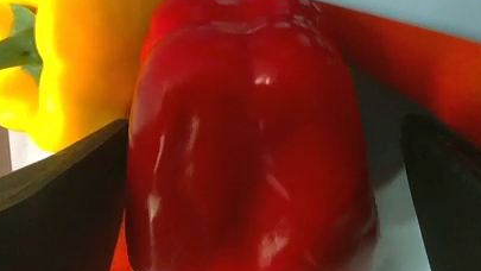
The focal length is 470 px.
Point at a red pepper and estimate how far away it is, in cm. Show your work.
Pixel: (252, 214)
Endpoints: (130, 149), (365, 149)
Size in pixels = 365 - 130 = 235 px
Real size ≈ 5.5 cm
Depth = focal length * real size / size in pixels = 470 * 5.5 / 235 = 11.0 cm
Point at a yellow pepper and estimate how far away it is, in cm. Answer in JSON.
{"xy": [56, 8], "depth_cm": 13.2}
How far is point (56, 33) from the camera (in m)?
0.132
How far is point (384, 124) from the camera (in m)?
0.153
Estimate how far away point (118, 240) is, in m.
0.129
